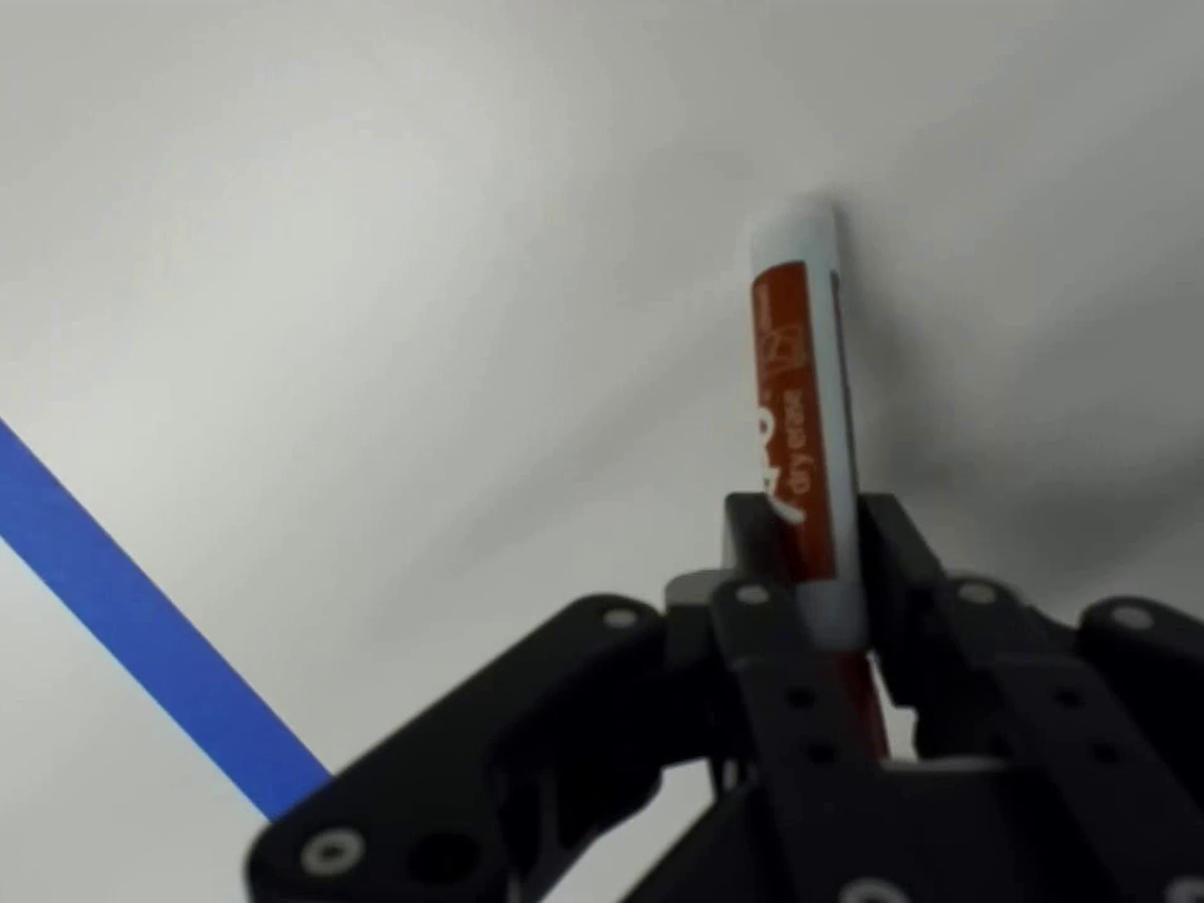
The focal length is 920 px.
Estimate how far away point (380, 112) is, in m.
0.20
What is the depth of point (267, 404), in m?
0.22
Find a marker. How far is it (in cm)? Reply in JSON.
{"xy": [803, 396], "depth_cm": 16.7}
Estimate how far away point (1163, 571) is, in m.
0.21
